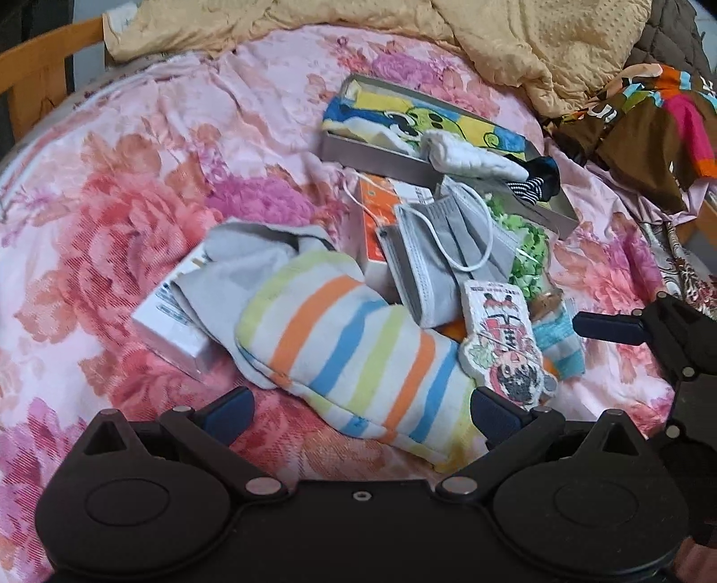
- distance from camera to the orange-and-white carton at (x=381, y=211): 27.4 cm.
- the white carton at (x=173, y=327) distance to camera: 16.4 cm.
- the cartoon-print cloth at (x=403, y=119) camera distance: 46.2 cm.
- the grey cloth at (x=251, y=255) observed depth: 20.0 cm.
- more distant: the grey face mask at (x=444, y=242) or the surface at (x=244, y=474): The grey face mask at (x=444, y=242).
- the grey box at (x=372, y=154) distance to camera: 33.6 cm.
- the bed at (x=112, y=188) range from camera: 17.5 cm.
